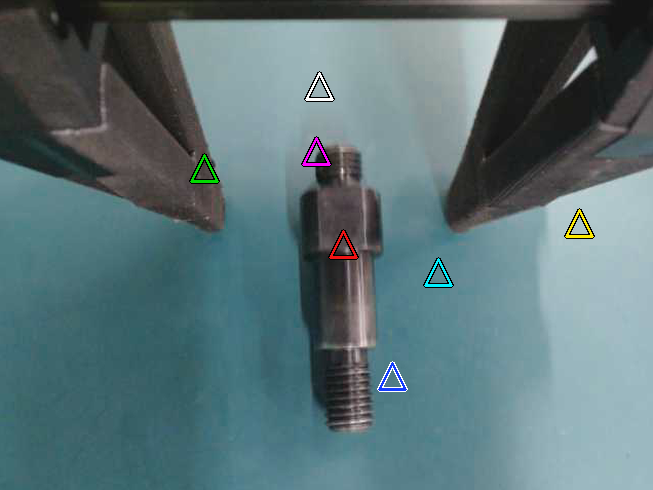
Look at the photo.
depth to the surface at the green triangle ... 6.1 inches
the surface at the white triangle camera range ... 7.0 inches
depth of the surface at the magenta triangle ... 6.8 inches
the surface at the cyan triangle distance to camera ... 6.5 inches
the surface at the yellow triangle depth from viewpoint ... 6.6 inches
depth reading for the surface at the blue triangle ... 6.2 inches
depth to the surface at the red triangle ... 6.0 inches
